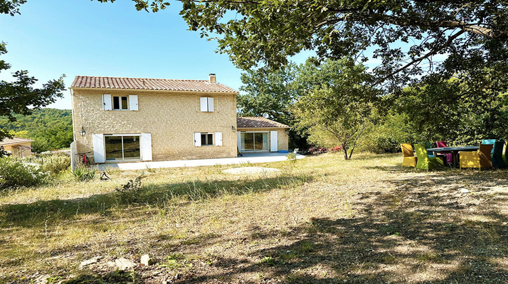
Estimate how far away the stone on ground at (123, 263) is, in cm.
273.8
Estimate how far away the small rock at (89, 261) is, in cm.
284.4
